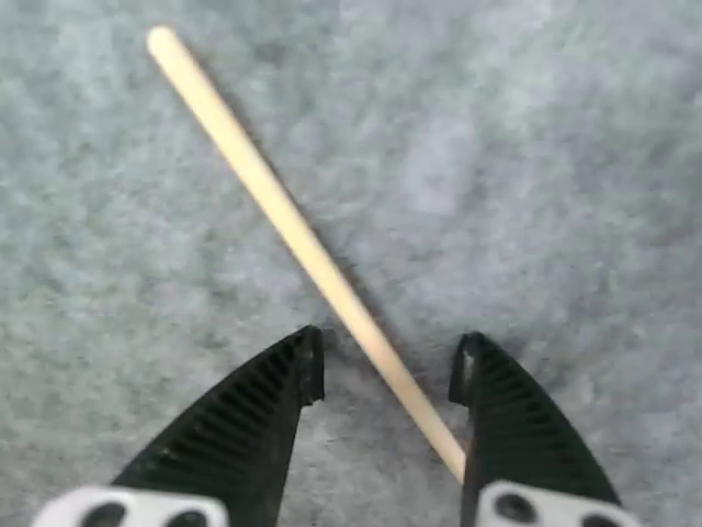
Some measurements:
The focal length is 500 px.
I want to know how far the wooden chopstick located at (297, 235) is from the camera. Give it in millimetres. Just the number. 119
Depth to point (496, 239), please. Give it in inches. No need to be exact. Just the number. 5
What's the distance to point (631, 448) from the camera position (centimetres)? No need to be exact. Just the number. 15
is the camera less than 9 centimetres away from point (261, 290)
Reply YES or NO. NO
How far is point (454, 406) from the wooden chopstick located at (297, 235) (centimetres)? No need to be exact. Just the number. 7
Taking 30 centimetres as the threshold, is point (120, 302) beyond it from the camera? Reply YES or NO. NO
